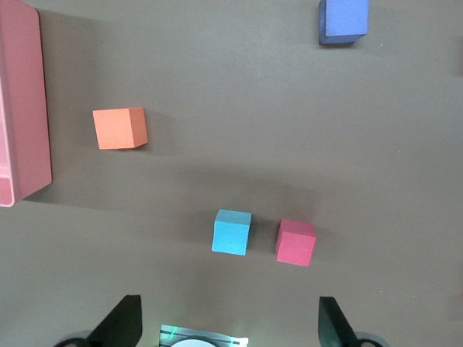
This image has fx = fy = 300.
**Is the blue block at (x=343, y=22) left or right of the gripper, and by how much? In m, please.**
Probably 0.141 metres right.

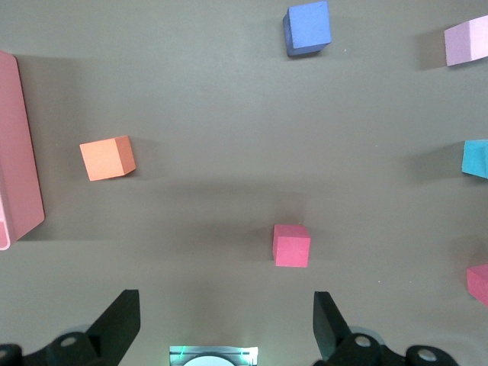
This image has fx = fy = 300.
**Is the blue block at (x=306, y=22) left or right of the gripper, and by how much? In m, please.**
Probably 0.099 metres right.

